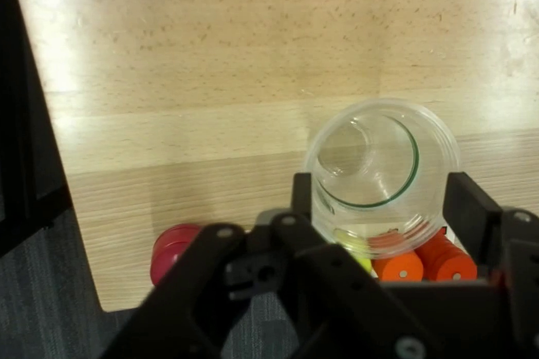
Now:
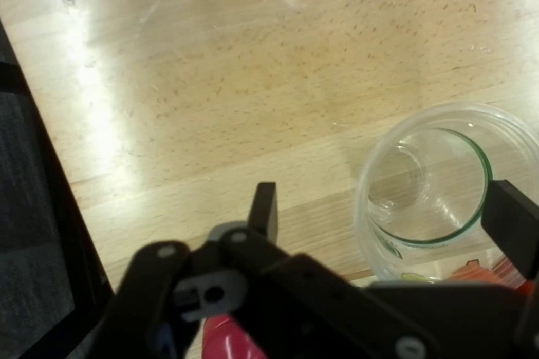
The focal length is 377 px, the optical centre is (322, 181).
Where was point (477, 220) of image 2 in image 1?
[400, 196]
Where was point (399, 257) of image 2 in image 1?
[332, 213]
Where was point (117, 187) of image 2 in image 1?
[90, 105]
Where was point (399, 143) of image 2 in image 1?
[353, 119]
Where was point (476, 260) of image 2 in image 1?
[396, 229]
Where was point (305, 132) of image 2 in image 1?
[275, 92]
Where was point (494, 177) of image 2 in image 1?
[425, 164]
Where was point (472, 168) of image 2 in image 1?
[406, 153]
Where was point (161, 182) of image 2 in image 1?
[134, 109]
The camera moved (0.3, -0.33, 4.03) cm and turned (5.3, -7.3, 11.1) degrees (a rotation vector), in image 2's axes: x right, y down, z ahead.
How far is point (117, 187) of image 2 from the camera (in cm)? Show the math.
Match in image 1: (90, 105)
Lens distortion: small
With the camera's turn undone = (90, 105) rotated by (-5.3, 7.3, -11.1) degrees = (147, 182)
Parallax in x = 147 − 117 = 30 px
Pixels from centre = 147 − 322 = -175 px
Depth = (focal length × move right − pixels from centre × move ahead) / parallax = (377 × 0.3 − (-175) × 4.03) / 30 = (113.1 − (-705.25)) / 30 = 818.35 / 30 = 27.3 cm
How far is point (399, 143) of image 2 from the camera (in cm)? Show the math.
Match in image 1: (353, 119)
Lens distortion: small
With the camera's turn undone = (353, 119) rotated by (-5.3, 7.3, -11.1) degrees = (392, 144)
Parallax in x = 392 − 399 = -7 px, too small to triangulate
Depth by eye ≈ 27.7 cm
